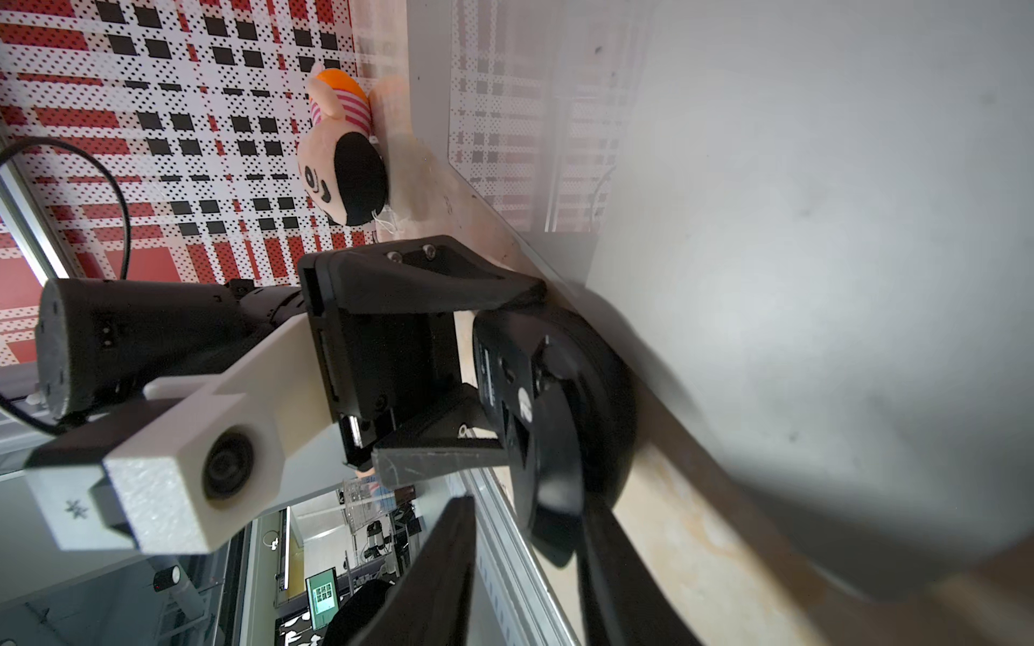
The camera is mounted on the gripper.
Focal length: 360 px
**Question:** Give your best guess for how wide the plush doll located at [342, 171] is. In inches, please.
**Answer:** 3 in

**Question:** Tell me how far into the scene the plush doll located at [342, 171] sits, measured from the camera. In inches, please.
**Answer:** 16 in

